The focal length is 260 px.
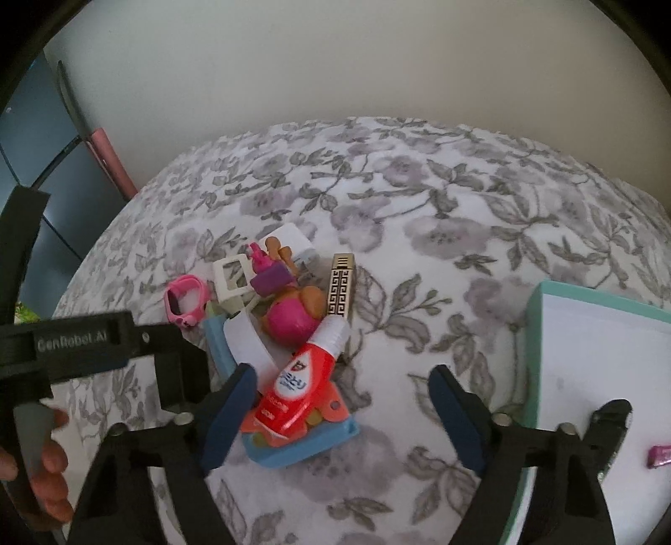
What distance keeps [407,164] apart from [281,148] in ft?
0.78

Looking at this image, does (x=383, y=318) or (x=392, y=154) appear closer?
(x=383, y=318)

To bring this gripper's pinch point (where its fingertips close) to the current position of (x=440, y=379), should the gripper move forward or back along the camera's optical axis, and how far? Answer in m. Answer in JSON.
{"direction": "back", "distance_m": 0.037}

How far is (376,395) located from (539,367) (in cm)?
10.2

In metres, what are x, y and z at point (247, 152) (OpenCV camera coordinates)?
(-0.179, -0.276, 0.422)

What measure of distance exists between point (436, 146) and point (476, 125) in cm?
15.1

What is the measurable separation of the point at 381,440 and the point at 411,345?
0.07 metres

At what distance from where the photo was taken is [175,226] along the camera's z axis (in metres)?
0.33

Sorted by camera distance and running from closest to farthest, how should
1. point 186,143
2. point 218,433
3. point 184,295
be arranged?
point 218,433 → point 184,295 → point 186,143

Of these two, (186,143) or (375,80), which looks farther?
(186,143)

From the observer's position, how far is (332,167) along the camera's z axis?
30.8cm

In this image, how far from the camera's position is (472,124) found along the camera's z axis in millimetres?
341

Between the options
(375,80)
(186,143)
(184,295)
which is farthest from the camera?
(186,143)

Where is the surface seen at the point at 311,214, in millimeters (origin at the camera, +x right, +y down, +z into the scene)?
(-30, -84, 261)

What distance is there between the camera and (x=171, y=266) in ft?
0.90

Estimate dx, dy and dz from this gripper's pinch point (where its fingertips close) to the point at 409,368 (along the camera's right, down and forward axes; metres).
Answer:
(0.043, 0.011, 0.029)

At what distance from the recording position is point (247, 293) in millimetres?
190

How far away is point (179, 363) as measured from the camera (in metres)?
0.15

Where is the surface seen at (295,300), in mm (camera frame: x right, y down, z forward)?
(-28, 3, 160)

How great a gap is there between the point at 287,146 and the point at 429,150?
0.24m

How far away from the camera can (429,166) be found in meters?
0.27

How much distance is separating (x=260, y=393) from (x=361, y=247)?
144mm

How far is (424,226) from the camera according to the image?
0.22m

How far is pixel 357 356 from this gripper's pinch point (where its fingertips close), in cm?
4.2

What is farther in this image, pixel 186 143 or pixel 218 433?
pixel 186 143

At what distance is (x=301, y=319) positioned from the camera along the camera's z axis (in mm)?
155

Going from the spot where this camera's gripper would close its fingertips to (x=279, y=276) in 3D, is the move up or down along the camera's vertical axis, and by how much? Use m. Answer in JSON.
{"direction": "up", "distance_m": 0.049}
